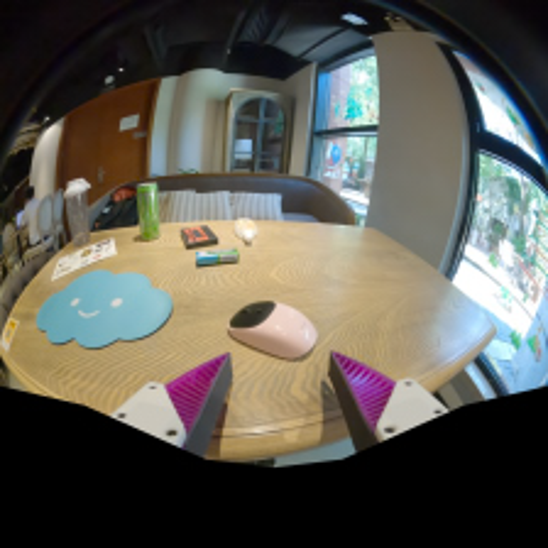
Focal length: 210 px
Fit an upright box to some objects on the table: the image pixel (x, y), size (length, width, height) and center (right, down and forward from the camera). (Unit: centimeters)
pink computer mouse: [282, 331]; [9.9, 4.9, 3.4]; [-0.2, 6.5, 24.1] cm

